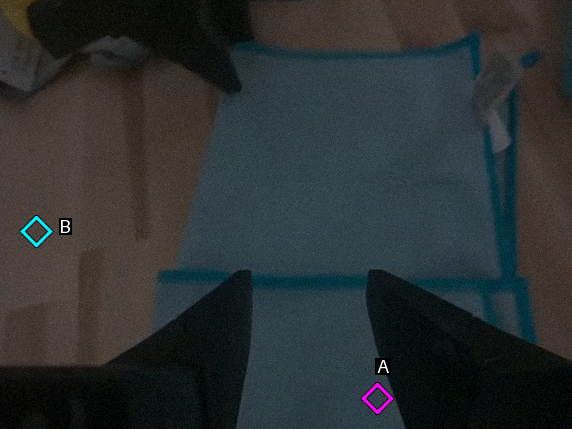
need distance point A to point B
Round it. 22 centimetres.
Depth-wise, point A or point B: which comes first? Point A.
